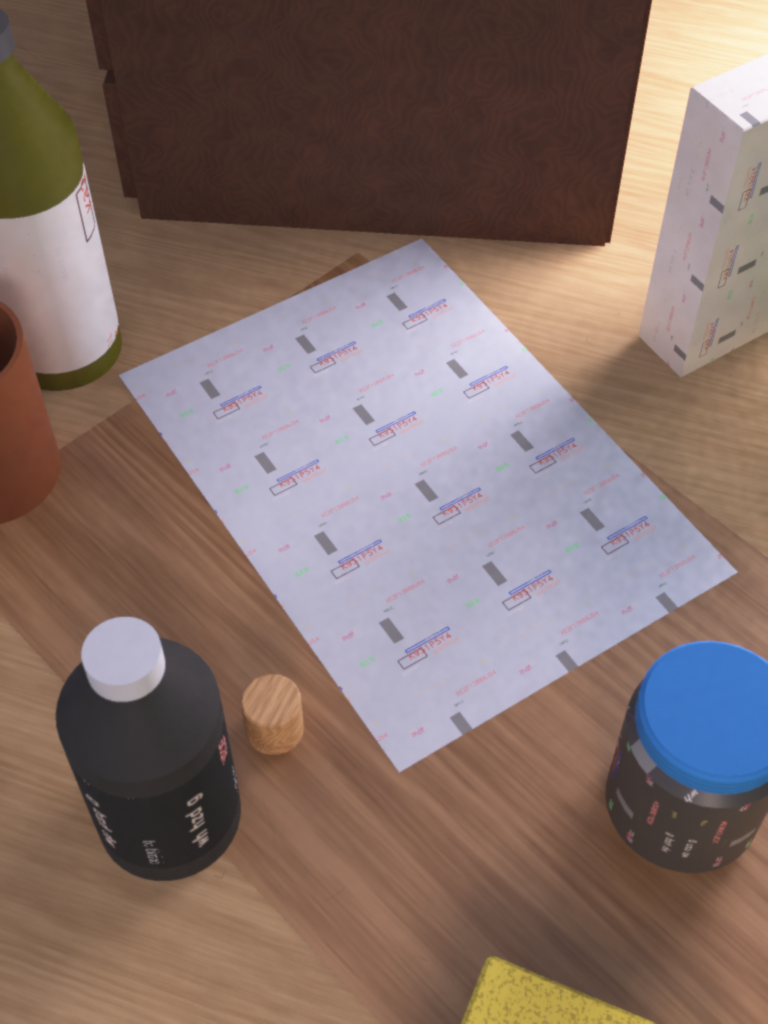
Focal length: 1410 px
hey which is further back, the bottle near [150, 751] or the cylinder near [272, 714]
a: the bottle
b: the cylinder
b
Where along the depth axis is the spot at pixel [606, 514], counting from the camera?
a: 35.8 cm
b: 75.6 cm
b
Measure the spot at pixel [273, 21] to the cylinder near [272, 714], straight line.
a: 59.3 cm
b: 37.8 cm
b
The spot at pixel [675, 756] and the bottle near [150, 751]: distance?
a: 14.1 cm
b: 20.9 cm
b
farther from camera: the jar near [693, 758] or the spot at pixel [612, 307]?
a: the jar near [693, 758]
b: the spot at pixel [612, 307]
b
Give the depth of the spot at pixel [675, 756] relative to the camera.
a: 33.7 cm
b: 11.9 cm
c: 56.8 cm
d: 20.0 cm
c
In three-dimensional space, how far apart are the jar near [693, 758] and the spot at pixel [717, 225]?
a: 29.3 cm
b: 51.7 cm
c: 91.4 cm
a
